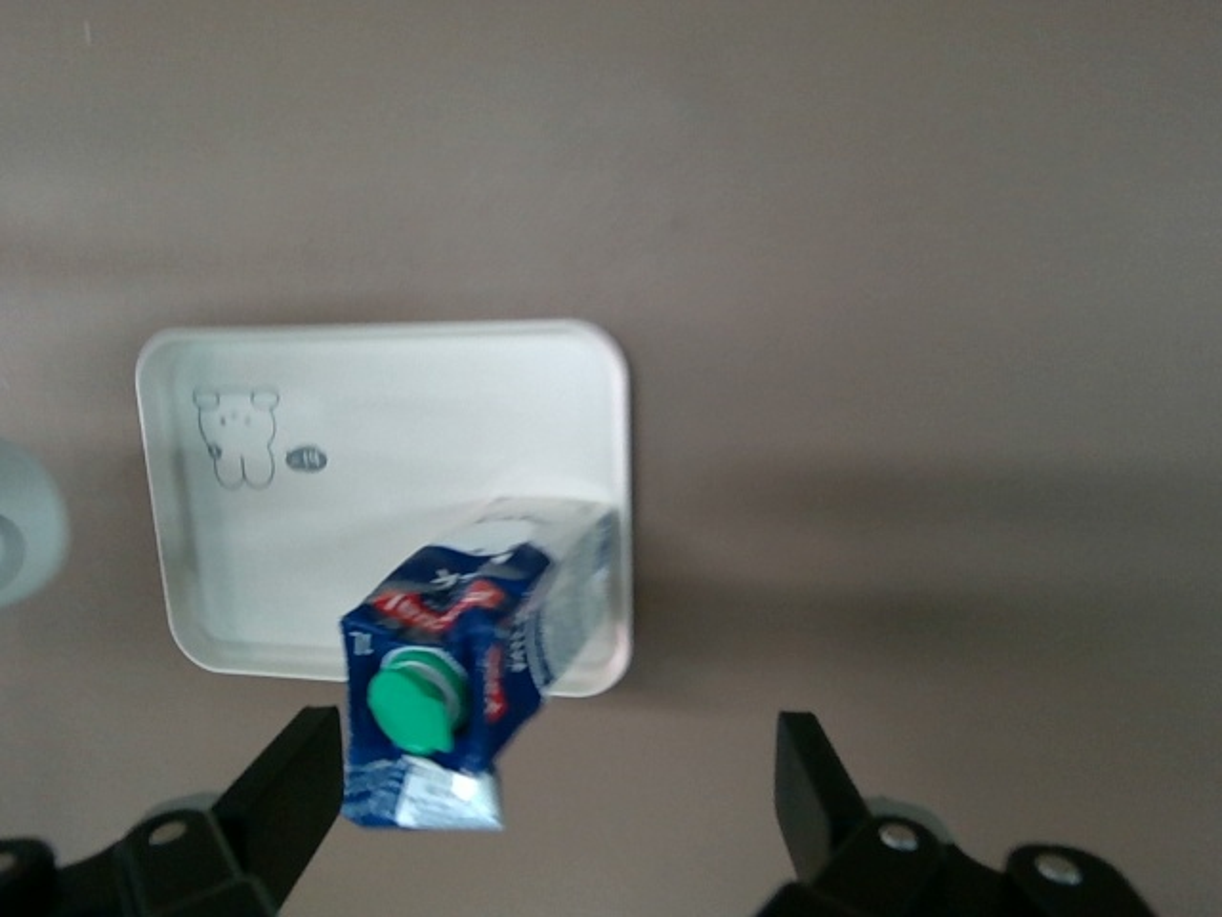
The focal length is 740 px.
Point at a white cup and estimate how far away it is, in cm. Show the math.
Location: (31, 505)
Opposite edges: (34, 459), (34, 591)
Size in pixels = 591 - 459 = 132 px
True size ≈ 8.8 cm
Distance from the camera = focal length · true size / size in pixels = 740 · 8.8 / 132 = 49.3 cm
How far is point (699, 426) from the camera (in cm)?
40.9
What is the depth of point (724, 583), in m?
0.422
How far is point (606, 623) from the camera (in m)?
0.430
